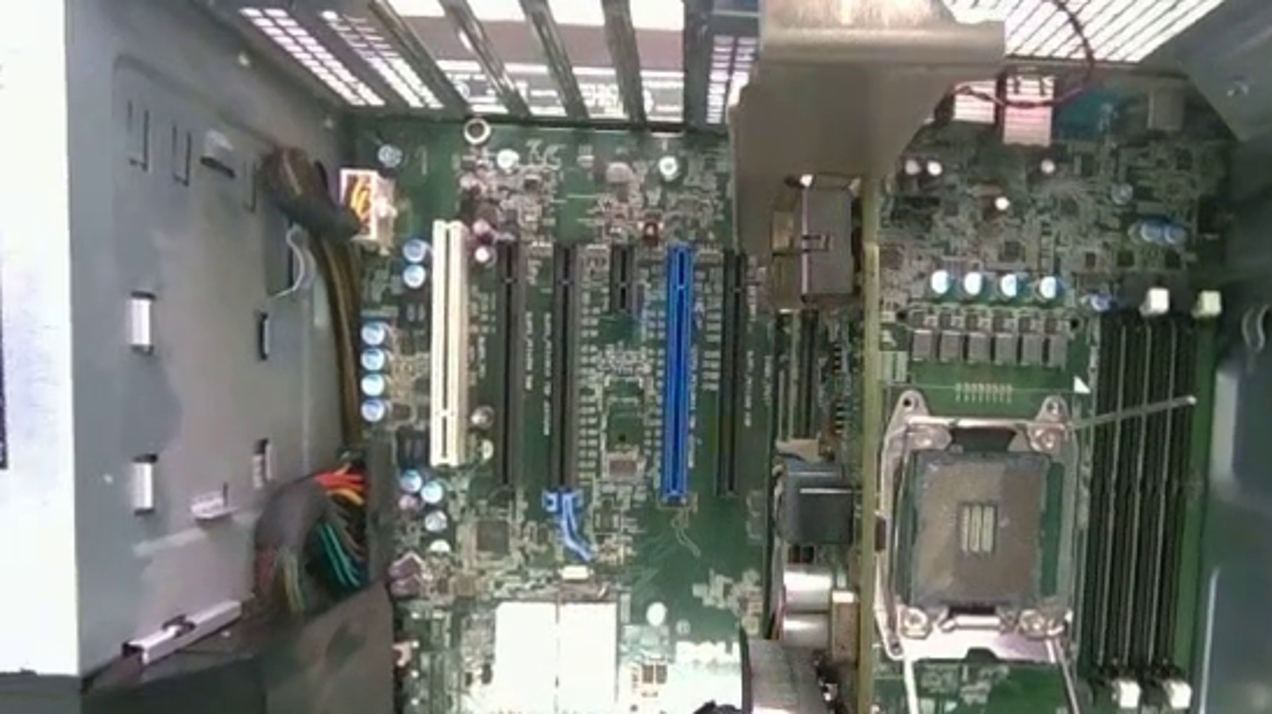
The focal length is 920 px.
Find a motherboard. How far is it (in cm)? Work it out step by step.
Pixel: (596, 389)
Endpoints: (399, 483), (1201, 474)
Size in the image = sqrt((1201 - 399)^2 + (483 - 474)^2) = 802 px
True size: about 30.3 cm
Depth = focal length * true size / size in the image = 920 * 30.3 / 802 = 34.8 cm
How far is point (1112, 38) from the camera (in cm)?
28.0
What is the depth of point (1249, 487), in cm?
33.2
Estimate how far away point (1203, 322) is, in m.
0.34
